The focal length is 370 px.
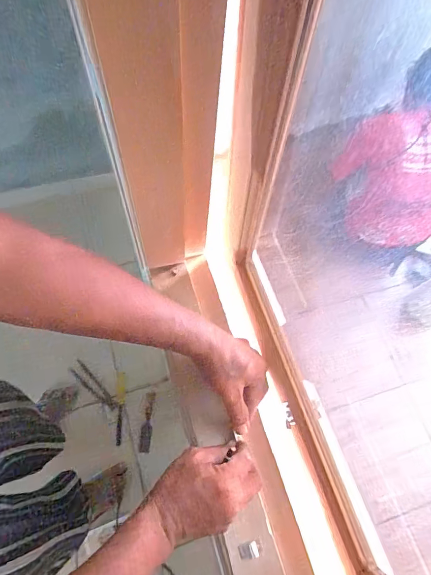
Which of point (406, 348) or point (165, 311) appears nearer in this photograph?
point (165, 311)

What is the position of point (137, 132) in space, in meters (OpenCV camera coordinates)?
(-0.095, -0.188, 0.448)

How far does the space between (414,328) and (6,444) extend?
4.865 feet

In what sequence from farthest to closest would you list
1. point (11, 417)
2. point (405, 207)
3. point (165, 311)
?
point (405, 207) → point (11, 417) → point (165, 311)

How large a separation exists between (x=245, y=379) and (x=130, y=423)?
966 millimetres

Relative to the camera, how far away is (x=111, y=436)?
1.258m

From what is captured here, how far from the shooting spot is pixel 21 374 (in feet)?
4.155

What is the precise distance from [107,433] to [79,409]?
12.6cm

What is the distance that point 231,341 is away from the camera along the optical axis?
0.461 meters

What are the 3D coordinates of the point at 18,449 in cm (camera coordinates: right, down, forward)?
(-42.6, 35.1, 80.0)

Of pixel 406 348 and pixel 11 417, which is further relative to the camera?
pixel 406 348

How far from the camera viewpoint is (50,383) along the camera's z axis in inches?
50.63

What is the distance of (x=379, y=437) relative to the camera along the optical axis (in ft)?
4.591

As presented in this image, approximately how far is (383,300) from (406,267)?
18.1 centimetres

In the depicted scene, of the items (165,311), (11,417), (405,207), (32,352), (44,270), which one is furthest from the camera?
(405,207)

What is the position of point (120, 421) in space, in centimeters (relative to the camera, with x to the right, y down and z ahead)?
(-32.9, 46.4, 128.4)

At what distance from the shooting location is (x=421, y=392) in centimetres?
143.6

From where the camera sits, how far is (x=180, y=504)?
39.5 cm

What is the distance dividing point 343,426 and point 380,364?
0.295 metres

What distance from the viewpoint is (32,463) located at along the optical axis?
0.883m

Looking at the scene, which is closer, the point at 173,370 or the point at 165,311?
the point at 165,311

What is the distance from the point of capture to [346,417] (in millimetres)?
1407

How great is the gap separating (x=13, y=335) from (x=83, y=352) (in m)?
0.239
